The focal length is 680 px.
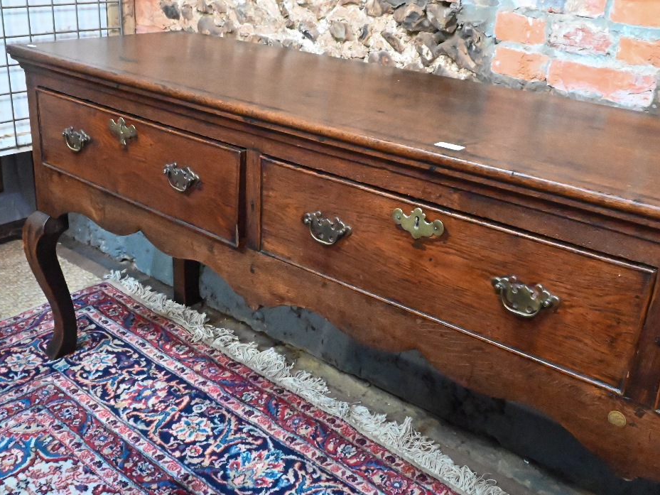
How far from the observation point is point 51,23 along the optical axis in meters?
2.32

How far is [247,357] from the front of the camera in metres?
2.01

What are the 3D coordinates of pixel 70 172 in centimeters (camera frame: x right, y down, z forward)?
(-60, -17, 157)

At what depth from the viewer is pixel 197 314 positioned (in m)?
2.21

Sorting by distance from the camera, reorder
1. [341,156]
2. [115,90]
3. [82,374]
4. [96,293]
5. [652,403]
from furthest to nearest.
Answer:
[96,293]
[82,374]
[115,90]
[341,156]
[652,403]

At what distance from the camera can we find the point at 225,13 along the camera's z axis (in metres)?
2.03

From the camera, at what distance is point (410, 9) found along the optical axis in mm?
1649

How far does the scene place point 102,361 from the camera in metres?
1.92

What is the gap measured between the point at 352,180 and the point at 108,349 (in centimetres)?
119

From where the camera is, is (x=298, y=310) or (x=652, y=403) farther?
(x=298, y=310)

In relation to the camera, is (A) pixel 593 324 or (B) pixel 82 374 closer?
(A) pixel 593 324

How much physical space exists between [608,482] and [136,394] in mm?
1186

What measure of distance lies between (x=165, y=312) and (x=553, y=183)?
160 centimetres

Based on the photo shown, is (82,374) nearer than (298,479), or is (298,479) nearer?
(298,479)

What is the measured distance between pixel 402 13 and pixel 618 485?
1.22 meters

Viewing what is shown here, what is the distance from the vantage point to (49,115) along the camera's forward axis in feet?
5.13

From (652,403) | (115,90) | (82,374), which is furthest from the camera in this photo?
(82,374)

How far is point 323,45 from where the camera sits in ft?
6.04

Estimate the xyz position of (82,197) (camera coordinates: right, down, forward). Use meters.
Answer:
(-0.58, -0.12, 1.60)

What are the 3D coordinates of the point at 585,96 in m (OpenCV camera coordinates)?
(0.54, -0.32, 1.45)

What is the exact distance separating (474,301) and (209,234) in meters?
0.55

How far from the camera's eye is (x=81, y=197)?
1.60 m

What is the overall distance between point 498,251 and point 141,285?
5.41 ft
